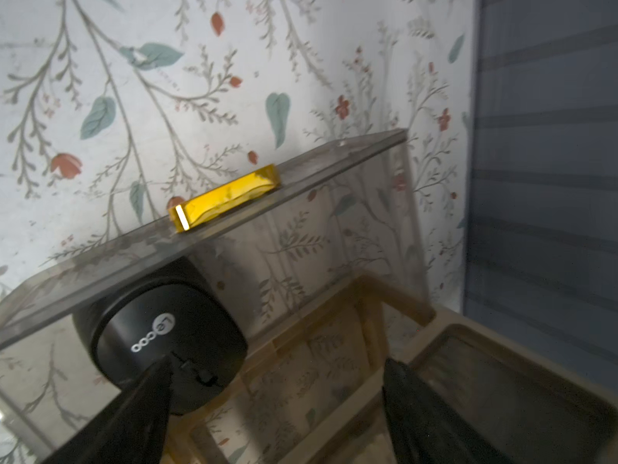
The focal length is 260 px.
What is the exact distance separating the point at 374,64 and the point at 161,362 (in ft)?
0.729

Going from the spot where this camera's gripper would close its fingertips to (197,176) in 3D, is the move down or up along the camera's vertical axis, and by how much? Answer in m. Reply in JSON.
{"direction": "up", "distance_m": 0.080}

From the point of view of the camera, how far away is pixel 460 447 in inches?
2.67

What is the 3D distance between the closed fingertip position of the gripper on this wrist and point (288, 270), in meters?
0.108

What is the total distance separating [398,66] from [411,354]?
20.0 cm

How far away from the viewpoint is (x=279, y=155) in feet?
0.573

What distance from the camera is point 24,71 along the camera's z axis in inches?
3.85

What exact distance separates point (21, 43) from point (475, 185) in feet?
1.401

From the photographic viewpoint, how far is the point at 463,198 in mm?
315

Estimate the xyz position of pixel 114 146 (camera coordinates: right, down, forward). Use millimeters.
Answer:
(-99, -41, 122)

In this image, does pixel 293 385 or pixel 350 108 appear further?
pixel 293 385

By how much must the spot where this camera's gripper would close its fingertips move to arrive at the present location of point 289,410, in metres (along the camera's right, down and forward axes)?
(-0.009, 0.101, 0.141)

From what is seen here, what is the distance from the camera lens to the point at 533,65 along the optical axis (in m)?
0.283

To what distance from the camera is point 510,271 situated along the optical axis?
367 millimetres

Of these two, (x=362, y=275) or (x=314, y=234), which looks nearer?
(x=314, y=234)

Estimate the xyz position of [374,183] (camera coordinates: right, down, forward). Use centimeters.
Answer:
(5.5, -3.9, 23.1)

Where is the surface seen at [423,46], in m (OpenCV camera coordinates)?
(0.093, -0.144, 0.225)

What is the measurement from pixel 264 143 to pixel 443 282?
0.277 metres

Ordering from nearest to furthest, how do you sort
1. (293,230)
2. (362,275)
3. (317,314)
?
(293,230)
(317,314)
(362,275)

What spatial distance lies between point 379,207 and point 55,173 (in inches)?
8.83

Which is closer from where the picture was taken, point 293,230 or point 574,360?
point 293,230

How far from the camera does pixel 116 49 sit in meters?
0.114

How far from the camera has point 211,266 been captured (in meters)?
0.165

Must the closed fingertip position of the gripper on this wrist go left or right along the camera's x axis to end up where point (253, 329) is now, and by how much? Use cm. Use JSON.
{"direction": "left", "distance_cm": 3.4}

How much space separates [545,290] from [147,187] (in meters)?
0.433

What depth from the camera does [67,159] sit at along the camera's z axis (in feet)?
0.368

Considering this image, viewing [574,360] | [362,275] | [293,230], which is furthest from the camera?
[574,360]
